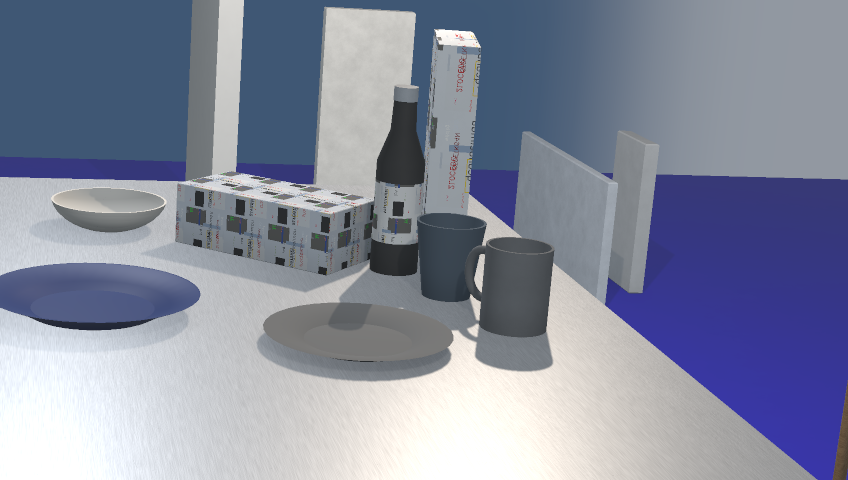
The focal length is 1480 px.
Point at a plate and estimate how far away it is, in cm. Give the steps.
Location: (358, 332)
Edges: (265, 332), (451, 332)
Size in the image = 451 - 265 = 186 px
Actual size ≈ 19.8 cm
Depth = focal length * actual size / size in the image = 1480 * 19.8 / 186 = 157.5 cm
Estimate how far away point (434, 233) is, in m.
1.710
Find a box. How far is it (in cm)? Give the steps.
Location: (275, 221)
Edges: (177, 203), (370, 240)
Size in the image = sqrt((370 - 177)^2 + (240 - 203)^2) = 197 px
Actual size ≈ 25.1 cm
Depth = focal length * actual size / size in the image = 1480 * 25.1 / 197 = 188.6 cm
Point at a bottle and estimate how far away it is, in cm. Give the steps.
Location: (398, 191)
Edges: (392, 275), (406, 85)
Size in the image = sqrt((406 - 392)^2 + (275 - 85)^2) = 191 px
Actual size ≈ 23.5 cm
Depth = focal length * actual size / size in the image = 1480 * 23.5 / 191 = 182.1 cm
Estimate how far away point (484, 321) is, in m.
1.638
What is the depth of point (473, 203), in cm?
227.2
